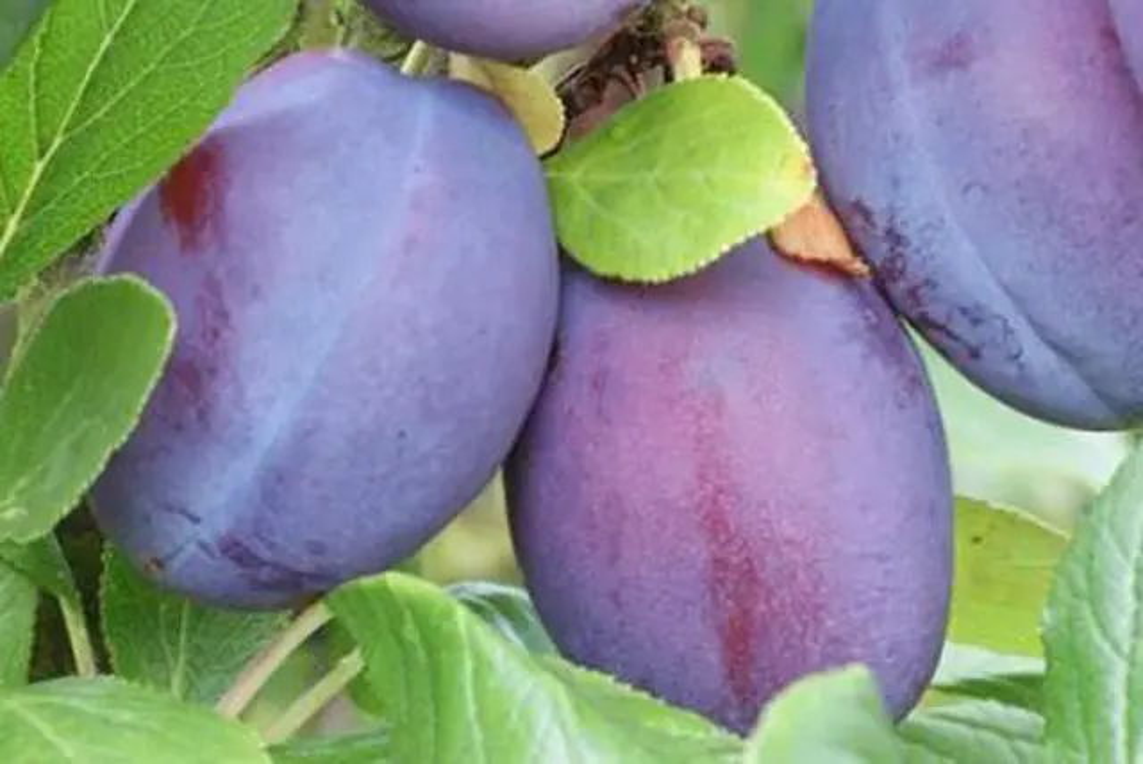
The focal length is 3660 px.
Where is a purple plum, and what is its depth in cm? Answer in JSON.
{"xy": [329, 331], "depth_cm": 33.4}
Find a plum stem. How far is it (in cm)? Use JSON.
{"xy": [272, 661], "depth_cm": 37.8}
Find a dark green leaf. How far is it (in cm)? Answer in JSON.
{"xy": [177, 636], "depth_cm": 38.2}
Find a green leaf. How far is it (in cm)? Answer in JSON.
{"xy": [679, 181], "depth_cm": 35.0}
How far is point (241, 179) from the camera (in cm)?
33.8
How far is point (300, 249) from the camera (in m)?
0.335
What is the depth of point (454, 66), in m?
0.358
